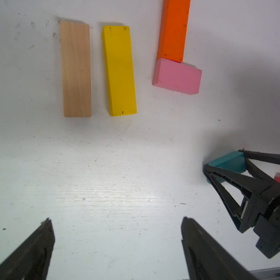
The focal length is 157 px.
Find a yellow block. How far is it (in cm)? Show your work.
Pixel: (119, 70)
Edge pixels: (106, 71), (133, 68)
Size in the image = √((133 - 106)² + (71 - 68)²) = 27 px
True size ≈ 3.0 cm
Depth = focal length × true size / size in the image = 157 × 3.0 / 27 = 17.4 cm
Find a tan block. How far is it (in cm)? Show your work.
Pixel: (77, 69)
Edge pixels: (61, 68), (90, 67)
Size in the image = √((90 - 61)² + (68 - 67)²) = 29 px
True size ≈ 3.0 cm
Depth = focal length × true size / size in the image = 157 × 3.0 / 29 = 16.2 cm
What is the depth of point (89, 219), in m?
0.19
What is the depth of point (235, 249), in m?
0.27
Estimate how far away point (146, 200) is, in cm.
21.1
